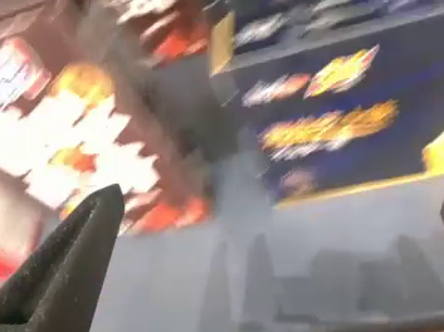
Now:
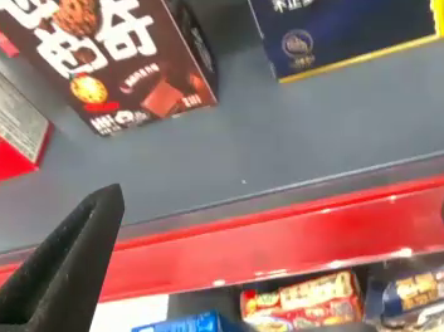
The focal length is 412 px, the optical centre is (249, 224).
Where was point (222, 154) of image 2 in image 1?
[219, 284]
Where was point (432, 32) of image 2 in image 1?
[426, 170]
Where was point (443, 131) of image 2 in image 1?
[439, 288]
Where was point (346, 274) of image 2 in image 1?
hidden
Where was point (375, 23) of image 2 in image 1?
[374, 165]
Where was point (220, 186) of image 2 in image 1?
[219, 324]
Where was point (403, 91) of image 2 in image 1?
[399, 234]
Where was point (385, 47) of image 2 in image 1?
[382, 181]
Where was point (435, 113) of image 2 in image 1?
[432, 266]
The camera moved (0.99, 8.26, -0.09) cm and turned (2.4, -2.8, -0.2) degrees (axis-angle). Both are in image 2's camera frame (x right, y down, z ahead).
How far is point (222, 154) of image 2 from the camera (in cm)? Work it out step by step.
Same point in image 1: (219, 284)
Lens distortion: small
Without the rotation = (219, 284) rotated by (-2.4, 2.8, 0.2) degrees = (239, 302)
Parallax in y = 302 - 154 = 148 px
Pixels from centre = 302 - 224 = 78 px
Depth = (focal length * move down - pixels from centre * move ahead) / parallax = (412 * 8.26 - 78 * (-0.09)) / 148 = (3403.12 - (-7.02)) / 148 = 3410.14 / 148 = 23.0 cm
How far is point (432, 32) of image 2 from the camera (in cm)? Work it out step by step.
Same point in image 1: (426, 170)
Lens distortion: small
Without the rotation = (426, 170) rotated by (-2.4, 2.8, 0.2) degrees = (450, 187)
Parallax in y = 187 - 32 = 155 px
Pixels from centre = 187 - 224 = -37 px
Depth = (focal length * move down - pixels from centre * move ahead) / parallax = (412 * 8.26 - (-37) * (-0.09)) / 155 = (3403.12 - 3.33) / 155 = 3399.79 / 155 = 21.9 cm
